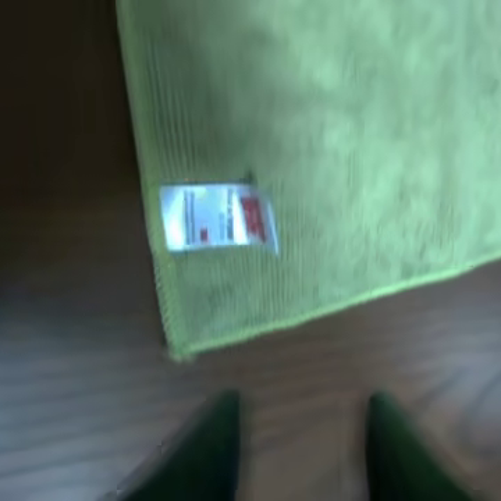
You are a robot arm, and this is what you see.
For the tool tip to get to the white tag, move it 2.7 centimetres left, 1.6 centimetres up and 7.3 centimetres forward.
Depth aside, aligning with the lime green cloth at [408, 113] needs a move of 4.8 centimetres right and 4.0 centimetres up.
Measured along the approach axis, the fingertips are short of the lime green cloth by 13.2 centimetres.
